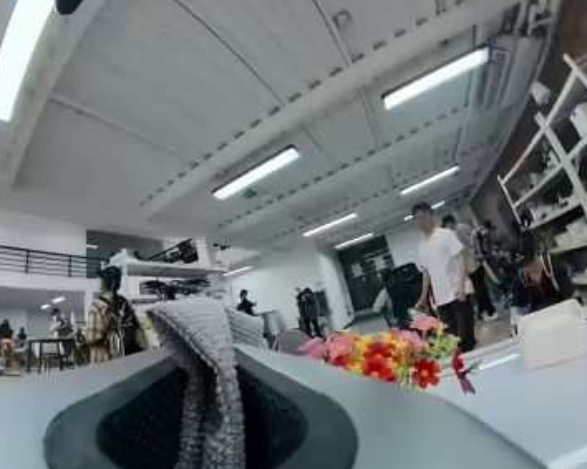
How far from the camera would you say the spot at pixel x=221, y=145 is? 282 cm
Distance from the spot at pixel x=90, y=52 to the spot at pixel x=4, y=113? 82 cm
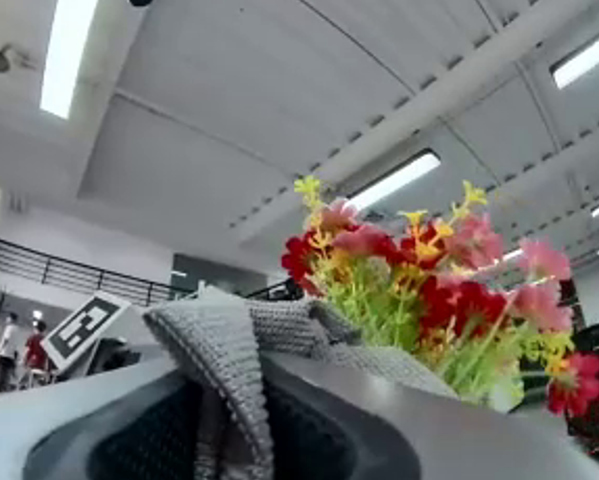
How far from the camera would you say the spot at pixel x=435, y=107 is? 224 cm
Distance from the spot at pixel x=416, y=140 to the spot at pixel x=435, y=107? 59 cm
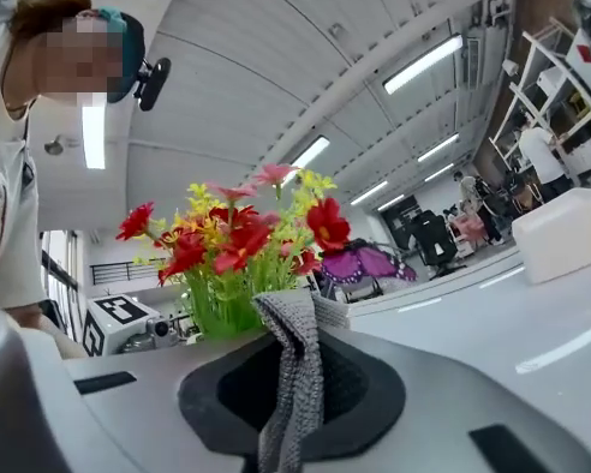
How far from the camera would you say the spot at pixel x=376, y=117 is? 273 cm
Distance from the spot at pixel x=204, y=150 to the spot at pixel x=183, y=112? 68 cm
